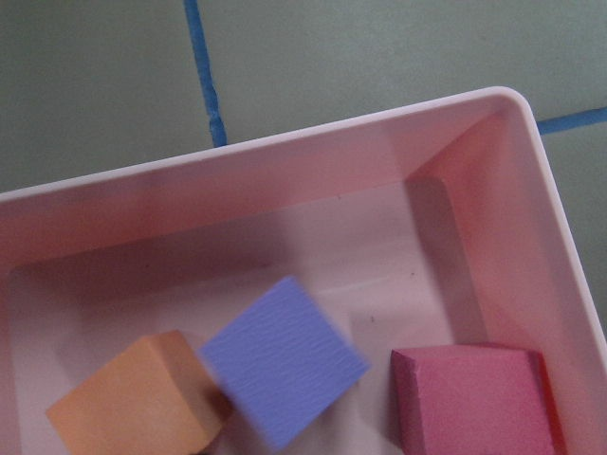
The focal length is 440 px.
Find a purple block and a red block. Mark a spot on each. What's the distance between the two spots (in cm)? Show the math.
Purple block: pixel (281, 355), depth ≈ 21.1 cm
Red block: pixel (474, 397), depth ≈ 22.1 cm
Gap in the image plane ≈ 10.0 cm
Depth gap = 22.1 − 21.1 = 1.0 cm
Total distance = √(gap in the image plane² + depth gap²) = √(10.0² + 1.0²) = 10.0 cm
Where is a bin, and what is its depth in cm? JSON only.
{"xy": [285, 141], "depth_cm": 20.1}
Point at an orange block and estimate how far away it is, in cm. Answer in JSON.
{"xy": [132, 397], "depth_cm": 22.0}
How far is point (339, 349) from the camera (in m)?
0.215
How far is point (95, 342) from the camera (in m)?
0.285
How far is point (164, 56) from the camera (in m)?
0.324
